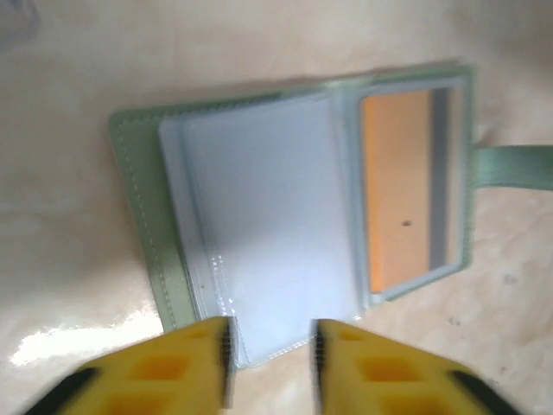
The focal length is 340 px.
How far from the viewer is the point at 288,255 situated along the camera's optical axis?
0.13 meters

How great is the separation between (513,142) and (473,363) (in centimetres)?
13.9

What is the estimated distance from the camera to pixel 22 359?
10.5cm

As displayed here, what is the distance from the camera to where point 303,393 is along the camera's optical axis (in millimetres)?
158

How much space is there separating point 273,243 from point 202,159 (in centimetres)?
4.1

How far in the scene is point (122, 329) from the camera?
11.7 centimetres

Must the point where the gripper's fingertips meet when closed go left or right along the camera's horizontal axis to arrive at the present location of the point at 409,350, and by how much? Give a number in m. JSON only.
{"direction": "right", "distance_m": 0.029}

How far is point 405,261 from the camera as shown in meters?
0.16

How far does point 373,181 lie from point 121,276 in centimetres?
10.4

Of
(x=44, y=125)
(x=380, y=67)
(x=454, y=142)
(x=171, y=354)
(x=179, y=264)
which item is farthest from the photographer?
(x=454, y=142)

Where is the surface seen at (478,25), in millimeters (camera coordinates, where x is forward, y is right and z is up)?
(160, 99, 88)

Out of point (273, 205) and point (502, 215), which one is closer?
point (273, 205)

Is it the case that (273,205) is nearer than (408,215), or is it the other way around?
(273,205)

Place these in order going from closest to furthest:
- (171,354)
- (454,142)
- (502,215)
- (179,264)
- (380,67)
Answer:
(171,354) < (179,264) < (380,67) < (454,142) < (502,215)

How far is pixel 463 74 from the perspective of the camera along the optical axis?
162 mm

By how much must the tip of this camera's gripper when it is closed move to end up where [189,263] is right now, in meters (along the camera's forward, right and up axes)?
(0.023, -0.029, 0.016)

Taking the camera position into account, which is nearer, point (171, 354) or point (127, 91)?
point (171, 354)

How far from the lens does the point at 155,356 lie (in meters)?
0.07

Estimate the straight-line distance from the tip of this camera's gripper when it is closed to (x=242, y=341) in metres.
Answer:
0.04

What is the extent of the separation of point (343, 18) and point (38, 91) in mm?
107

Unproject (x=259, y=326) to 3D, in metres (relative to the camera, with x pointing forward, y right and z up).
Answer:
(0.133, -0.004, -0.045)

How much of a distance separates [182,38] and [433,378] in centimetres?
11.2

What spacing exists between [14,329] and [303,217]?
0.334 ft

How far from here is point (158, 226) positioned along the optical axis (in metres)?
0.12

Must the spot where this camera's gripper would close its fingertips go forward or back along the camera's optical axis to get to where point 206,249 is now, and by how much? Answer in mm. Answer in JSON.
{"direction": "forward", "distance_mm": 24}

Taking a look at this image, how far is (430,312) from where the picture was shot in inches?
7.32

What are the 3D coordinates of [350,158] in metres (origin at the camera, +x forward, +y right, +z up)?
(0.138, 0.032, 0.021)
